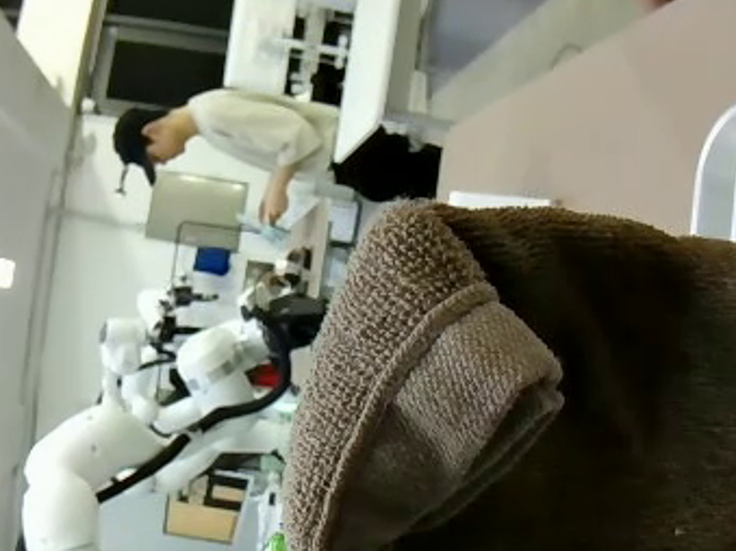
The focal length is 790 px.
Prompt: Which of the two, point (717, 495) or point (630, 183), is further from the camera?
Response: Point (630, 183)

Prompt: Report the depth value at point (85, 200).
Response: Around 229.5in

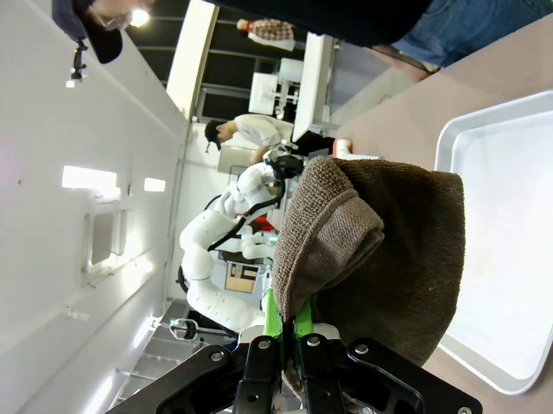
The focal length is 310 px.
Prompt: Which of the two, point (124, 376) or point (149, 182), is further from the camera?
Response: Point (149, 182)

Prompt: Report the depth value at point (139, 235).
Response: Around 157.6in

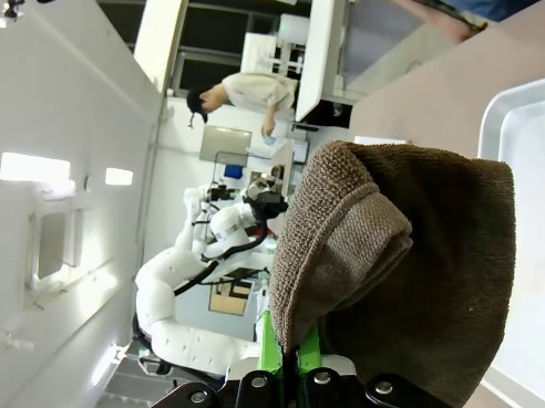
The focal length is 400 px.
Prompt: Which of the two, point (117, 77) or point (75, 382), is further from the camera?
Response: Point (117, 77)

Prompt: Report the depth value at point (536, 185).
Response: Around 15.8in

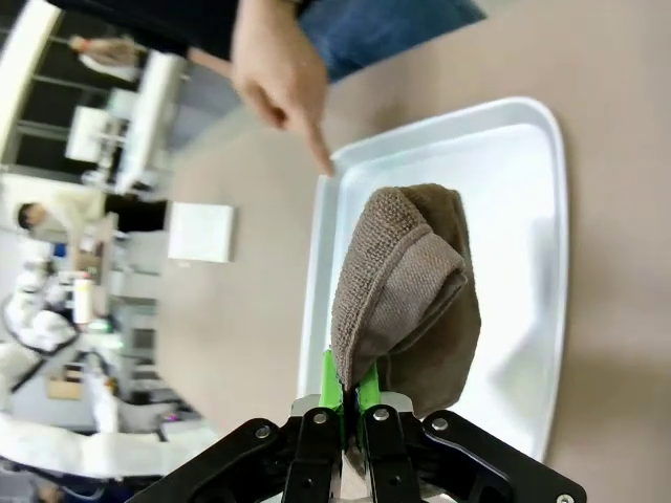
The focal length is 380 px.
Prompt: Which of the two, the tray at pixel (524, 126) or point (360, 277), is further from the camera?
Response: The tray at pixel (524, 126)

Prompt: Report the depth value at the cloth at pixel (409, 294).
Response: Around 4.5in

